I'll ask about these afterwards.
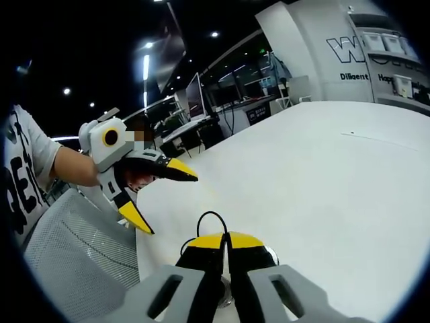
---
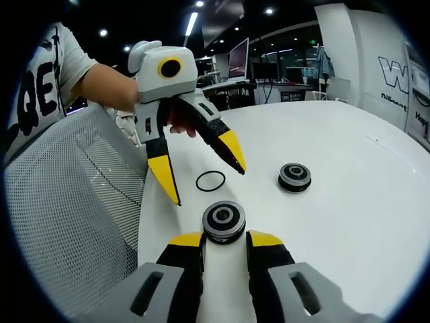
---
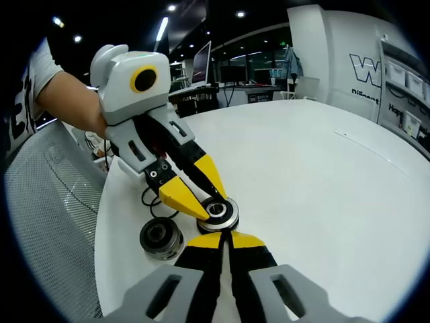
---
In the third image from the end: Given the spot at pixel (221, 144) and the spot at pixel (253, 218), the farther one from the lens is the spot at pixel (221, 144).
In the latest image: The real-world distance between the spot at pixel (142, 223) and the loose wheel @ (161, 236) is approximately 5.5 centimetres.
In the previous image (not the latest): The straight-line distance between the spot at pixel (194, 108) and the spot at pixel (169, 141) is 23.9 centimetres.
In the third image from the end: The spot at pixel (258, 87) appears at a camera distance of 269.2 centimetres.
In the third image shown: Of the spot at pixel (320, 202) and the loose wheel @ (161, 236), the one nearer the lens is the loose wheel @ (161, 236).
